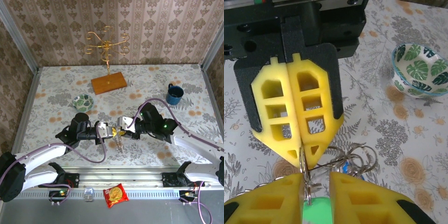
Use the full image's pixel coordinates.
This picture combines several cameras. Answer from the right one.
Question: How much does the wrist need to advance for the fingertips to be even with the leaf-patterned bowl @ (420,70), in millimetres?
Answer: 305 mm

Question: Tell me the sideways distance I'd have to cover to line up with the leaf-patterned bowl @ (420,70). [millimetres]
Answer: Right: 221 mm

